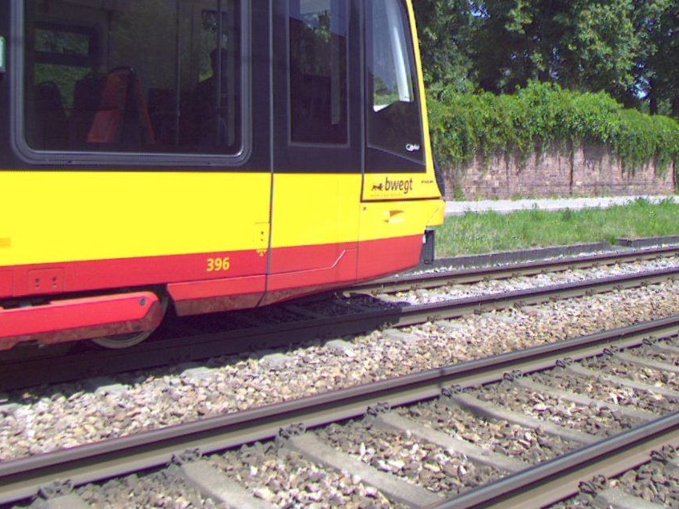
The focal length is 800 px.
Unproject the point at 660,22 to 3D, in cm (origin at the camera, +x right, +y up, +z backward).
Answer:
(1600, 1108, -3821)

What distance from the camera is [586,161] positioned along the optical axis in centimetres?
2708

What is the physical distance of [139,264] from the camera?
5014 mm

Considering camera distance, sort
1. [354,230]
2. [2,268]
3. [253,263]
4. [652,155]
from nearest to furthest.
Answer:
[2,268] < [253,263] < [354,230] < [652,155]

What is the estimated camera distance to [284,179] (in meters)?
5.61

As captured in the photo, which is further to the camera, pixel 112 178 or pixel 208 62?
pixel 208 62

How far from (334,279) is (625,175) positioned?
83.0 ft

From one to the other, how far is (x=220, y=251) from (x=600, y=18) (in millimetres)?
29126

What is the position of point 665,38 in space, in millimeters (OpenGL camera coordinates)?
(16440, 10437, -38644)

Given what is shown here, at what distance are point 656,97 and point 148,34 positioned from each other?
4599 centimetres

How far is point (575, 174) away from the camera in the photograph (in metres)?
26.6

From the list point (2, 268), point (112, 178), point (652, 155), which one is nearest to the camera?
point (2, 268)

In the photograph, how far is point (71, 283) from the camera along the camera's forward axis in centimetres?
477

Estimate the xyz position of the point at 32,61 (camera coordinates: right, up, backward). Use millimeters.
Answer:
(-1735, 1055, -4468)

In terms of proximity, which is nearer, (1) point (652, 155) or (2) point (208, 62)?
(2) point (208, 62)

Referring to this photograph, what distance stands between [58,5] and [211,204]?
2.89 m

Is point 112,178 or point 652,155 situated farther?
point 652,155

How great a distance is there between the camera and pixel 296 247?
572 cm

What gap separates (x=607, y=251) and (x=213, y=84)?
7.99 meters

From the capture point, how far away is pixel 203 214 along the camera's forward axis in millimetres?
5250

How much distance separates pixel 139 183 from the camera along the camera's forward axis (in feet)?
16.3

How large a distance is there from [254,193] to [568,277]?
6244mm

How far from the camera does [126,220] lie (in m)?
4.93
